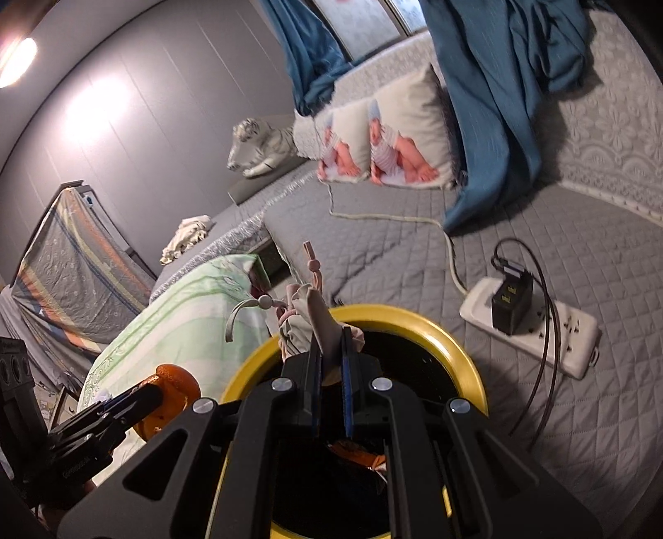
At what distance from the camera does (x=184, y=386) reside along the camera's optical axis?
141 mm

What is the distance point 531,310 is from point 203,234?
1.900 meters

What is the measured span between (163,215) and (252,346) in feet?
7.150

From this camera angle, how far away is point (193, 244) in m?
1.688

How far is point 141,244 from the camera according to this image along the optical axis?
1.943m

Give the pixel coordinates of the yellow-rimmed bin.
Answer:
[448,332]

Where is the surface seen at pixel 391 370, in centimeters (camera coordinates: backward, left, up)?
(-27.5, -7.0, -11.8)

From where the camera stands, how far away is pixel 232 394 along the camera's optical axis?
25.5cm

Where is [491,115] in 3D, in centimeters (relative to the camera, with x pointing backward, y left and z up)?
(-43.8, -38.3, 36.9)

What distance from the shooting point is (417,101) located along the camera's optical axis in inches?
23.18

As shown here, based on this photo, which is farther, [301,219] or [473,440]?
[301,219]

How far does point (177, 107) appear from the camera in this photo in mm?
1633

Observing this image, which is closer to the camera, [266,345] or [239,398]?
[239,398]

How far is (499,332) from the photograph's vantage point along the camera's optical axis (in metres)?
0.253

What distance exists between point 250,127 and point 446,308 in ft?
6.623

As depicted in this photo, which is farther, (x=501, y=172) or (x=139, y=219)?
(x=139, y=219)

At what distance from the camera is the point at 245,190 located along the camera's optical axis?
6.377 ft

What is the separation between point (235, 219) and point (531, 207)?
161.6 cm
